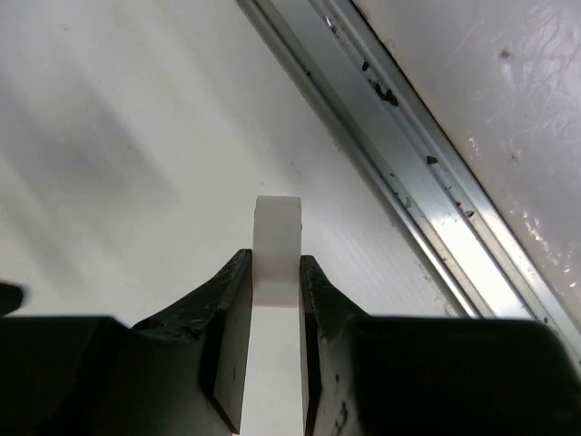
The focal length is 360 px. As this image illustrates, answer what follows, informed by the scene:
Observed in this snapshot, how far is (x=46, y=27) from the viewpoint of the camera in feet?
0.896

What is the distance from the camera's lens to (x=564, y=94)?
0.184m

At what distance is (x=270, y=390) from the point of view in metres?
0.308

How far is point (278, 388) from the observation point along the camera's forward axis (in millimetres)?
304

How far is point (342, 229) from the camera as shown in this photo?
0.809ft

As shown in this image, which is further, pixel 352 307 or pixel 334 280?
pixel 334 280

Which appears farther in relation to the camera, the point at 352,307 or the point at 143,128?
the point at 143,128

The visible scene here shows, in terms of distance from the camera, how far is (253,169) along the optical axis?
0.834 ft

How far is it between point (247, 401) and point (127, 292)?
0.148m

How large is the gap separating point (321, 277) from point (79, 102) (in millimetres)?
271

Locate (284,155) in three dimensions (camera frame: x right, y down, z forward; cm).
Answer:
(-0.4, -4.5, 24.4)

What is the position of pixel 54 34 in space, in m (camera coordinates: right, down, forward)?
(-0.183, -0.144, 0.273)

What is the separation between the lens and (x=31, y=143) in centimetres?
31.2

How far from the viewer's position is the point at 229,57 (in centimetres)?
23.7

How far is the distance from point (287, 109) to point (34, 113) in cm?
22.7

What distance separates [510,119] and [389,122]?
6.5cm

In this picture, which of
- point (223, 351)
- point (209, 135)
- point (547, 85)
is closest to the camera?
point (223, 351)

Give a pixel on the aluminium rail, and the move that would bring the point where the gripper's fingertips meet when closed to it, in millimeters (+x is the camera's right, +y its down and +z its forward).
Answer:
(408, 200), offset (82, -30, 78)

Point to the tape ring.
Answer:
[277, 227]
